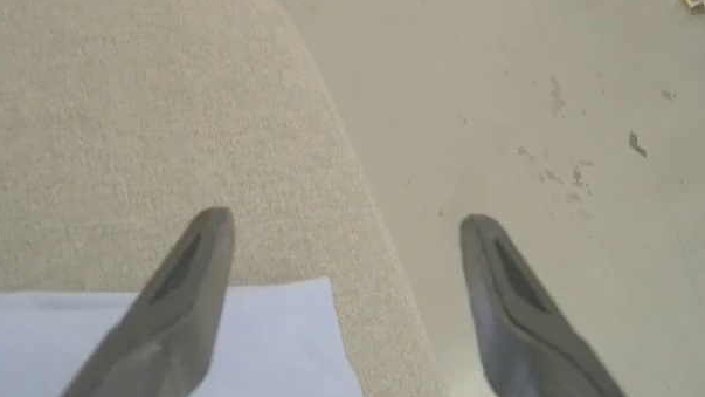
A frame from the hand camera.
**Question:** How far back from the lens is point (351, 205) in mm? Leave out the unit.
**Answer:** 339

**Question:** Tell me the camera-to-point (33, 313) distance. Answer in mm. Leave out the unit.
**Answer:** 231

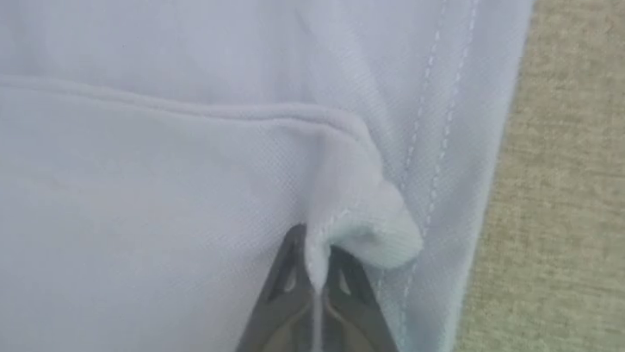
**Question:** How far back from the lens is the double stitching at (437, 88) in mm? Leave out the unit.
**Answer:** 95

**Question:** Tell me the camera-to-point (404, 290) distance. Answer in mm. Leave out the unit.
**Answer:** 92

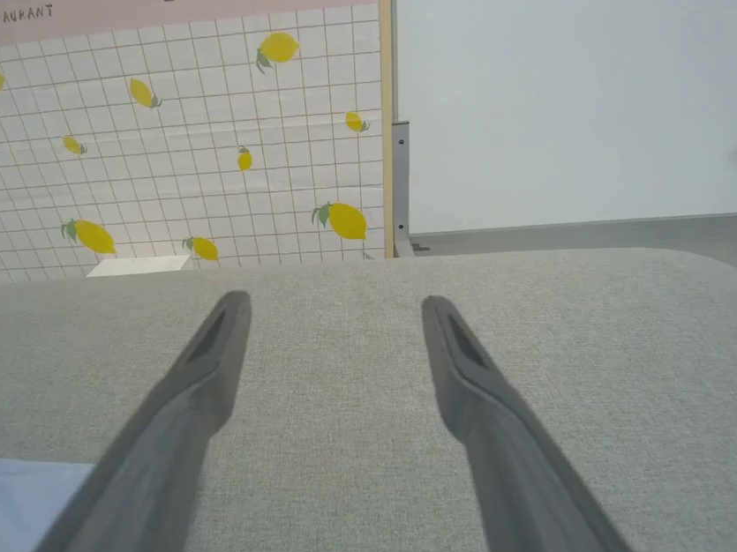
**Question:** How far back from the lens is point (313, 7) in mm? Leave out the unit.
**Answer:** 706

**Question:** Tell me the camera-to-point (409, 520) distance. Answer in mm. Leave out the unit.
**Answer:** 216

